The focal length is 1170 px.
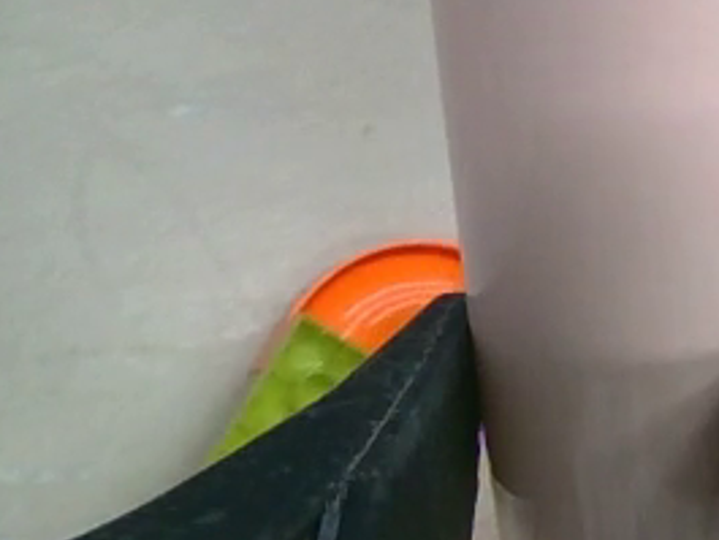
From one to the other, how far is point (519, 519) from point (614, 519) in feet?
0.044

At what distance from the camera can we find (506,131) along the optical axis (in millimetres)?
106

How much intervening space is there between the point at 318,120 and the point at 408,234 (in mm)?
45

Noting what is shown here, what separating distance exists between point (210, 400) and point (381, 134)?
0.094m

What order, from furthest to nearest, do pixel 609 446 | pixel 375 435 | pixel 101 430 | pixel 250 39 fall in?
pixel 250 39 > pixel 101 430 > pixel 609 446 > pixel 375 435

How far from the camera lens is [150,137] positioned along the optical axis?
0.358 metres

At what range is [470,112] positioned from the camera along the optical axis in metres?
0.108

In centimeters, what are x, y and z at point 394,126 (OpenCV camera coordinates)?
(1.2, -4.6, 37.9)

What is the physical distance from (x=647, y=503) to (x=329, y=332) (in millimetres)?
213

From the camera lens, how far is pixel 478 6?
0.327 feet

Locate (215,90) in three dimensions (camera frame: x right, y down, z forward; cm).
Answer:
(-4.1, -5.4, 36.5)

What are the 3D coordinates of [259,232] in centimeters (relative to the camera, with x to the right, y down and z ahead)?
(-2.7, -1.2, 36.2)

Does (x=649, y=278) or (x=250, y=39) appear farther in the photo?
(x=250, y=39)

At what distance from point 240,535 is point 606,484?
0.056 metres

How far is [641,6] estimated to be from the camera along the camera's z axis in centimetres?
9.3

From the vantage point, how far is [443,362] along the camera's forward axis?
0.398 ft

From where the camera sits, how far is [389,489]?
0.097 metres

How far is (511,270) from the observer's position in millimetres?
116

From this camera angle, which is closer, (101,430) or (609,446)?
(609,446)

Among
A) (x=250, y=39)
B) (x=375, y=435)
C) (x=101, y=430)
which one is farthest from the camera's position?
(x=250, y=39)

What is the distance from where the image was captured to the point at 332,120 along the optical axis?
374mm
